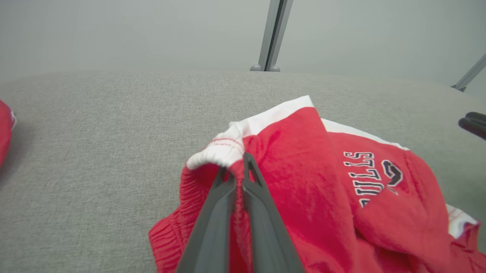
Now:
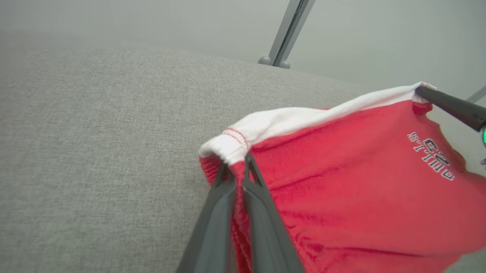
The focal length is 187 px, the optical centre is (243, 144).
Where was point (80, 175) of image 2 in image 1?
[106, 160]
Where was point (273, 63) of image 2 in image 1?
[264, 69]
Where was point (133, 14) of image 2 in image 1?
[136, 48]
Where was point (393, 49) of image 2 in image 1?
[376, 38]
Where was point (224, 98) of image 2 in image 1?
[209, 99]
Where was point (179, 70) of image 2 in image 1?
[173, 85]
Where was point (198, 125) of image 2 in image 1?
[188, 121]
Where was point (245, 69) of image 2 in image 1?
[228, 76]
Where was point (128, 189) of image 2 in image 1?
[138, 166]
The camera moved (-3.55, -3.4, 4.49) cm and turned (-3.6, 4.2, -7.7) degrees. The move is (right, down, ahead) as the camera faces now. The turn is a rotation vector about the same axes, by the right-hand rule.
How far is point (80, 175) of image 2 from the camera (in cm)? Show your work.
In image 1: (106, 160)
Lens distortion: small
With the camera's turn undone = (106, 160) rotated by (3.6, -4.2, 7.7) degrees = (84, 128)
Parallax in y = 128 - 175 = -47 px
Pixels from centre = 128 - 144 = -16 px
Depth = (focal length * move down - pixels from centre * move ahead) / parallax = (187 * (-3.4) - (-16) * 4.49) / (-47) = (-635.8 - (-71.84)) / (-47) = -563.96 / (-47) = 12.0 cm
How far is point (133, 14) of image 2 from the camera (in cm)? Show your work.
In image 1: (136, 48)
Lens distortion: small
With the camera's turn undone = (136, 48) rotated by (3.6, -4.2, 7.7) degrees = (128, 12)
Parallax in x = 128 - 133 = -5 px, too small to triangulate
Depth ~ 47.7 cm
